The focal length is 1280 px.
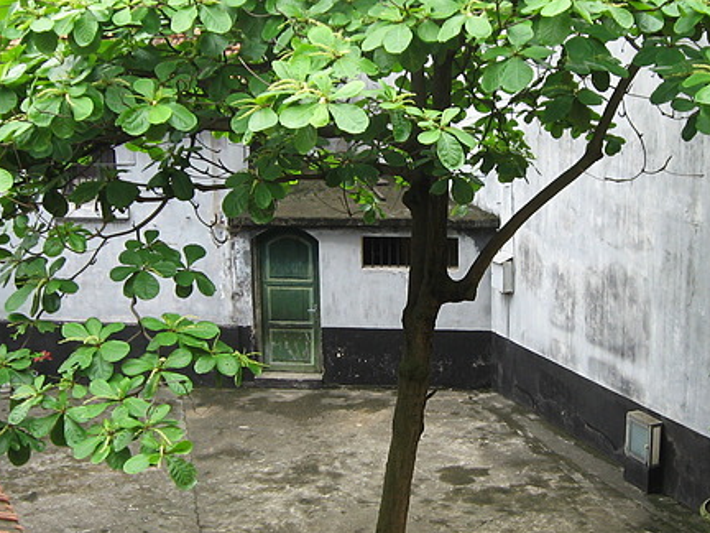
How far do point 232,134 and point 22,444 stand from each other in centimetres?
212

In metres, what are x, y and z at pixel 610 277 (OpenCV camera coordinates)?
(2.67, 0.11, 13.25)

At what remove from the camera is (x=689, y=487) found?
1218cm

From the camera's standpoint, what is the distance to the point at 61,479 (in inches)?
537

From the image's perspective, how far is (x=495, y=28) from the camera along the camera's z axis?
246 inches

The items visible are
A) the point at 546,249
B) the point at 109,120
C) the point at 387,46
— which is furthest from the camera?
the point at 546,249

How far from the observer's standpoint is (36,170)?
24.3 ft

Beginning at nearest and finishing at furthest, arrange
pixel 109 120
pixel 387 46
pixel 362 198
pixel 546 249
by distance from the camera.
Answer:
pixel 387 46 < pixel 109 120 < pixel 362 198 < pixel 546 249

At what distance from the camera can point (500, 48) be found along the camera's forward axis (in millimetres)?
6209

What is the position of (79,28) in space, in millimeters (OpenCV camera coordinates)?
(-1373, -1187, 6420)

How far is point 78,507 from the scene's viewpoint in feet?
42.5

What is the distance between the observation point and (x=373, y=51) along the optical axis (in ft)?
21.0

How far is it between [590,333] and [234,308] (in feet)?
16.0

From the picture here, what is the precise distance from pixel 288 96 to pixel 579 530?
727 centimetres

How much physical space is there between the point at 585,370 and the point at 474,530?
258 centimetres

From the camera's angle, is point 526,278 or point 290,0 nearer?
point 290,0

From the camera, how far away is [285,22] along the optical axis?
6.77 metres

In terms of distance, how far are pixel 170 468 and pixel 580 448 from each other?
804 cm

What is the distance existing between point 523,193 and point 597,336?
227 centimetres

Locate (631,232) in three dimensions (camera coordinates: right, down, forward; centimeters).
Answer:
(280, -34, 1280)

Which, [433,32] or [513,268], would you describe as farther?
[513,268]

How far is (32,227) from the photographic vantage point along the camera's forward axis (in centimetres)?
772

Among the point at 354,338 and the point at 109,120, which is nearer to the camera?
the point at 109,120
